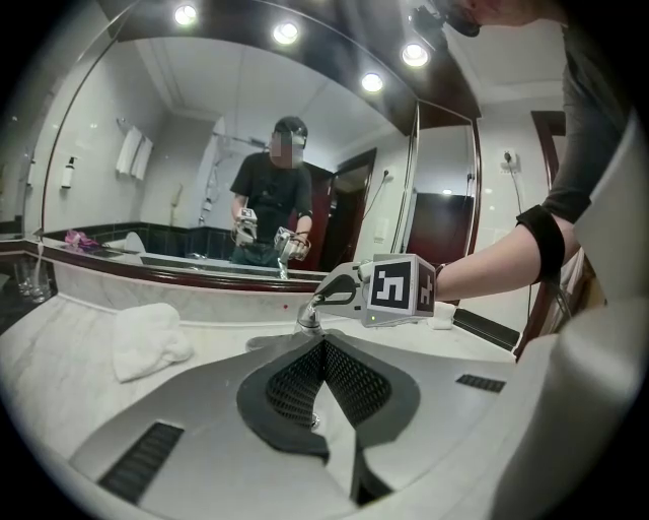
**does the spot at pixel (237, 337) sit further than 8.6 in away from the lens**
yes

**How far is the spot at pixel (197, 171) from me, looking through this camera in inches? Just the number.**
45.0

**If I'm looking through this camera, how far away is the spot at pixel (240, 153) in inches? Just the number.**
64.8

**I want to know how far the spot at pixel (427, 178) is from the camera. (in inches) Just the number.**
59.5

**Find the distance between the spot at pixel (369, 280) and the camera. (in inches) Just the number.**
7.8

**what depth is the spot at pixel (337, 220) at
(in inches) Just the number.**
71.0

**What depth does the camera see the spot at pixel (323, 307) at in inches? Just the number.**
10.3

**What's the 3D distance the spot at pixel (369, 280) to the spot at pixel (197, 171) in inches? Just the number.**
72.6

